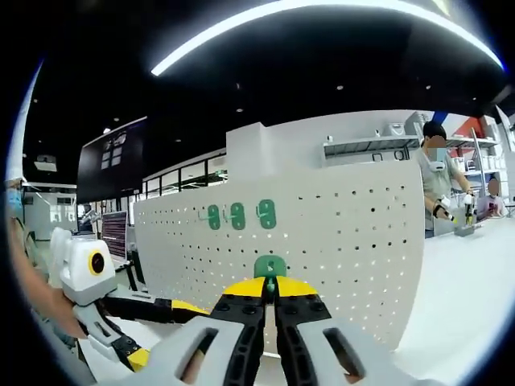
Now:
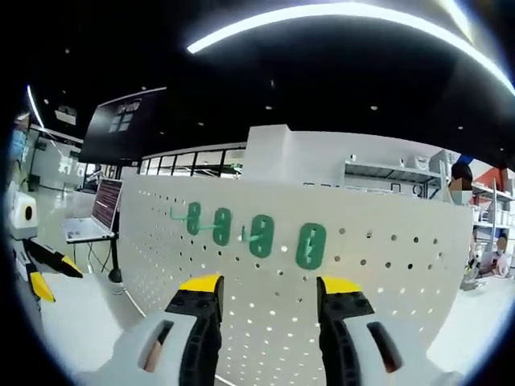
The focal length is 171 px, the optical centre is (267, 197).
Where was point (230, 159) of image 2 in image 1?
[213, 167]
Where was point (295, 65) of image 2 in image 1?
[256, 64]
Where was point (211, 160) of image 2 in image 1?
[195, 173]
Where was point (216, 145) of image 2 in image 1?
[197, 157]
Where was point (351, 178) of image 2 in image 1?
[332, 158]
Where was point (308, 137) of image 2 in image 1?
[283, 130]
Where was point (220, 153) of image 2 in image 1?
[202, 164]
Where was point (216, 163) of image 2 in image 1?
[201, 174]
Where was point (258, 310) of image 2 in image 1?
hidden
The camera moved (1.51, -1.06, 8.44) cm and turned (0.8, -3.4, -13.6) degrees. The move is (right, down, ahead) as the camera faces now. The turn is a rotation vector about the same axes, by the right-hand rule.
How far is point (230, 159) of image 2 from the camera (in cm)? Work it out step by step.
Match in image 1: (213, 167)
Lens distortion: small
Corrected for the turn = (213, 167) rotated by (-0.8, 3.4, 13.6) degrees = (232, 159)
Shift in x = 232 - 230 = 2 px, too small to triangulate
Depth ≈ 392.0 cm
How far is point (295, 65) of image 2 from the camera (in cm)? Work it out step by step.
Match in image 1: (256, 64)
Lens distortion: too large to triangulate
Depth ≈ 168.1 cm
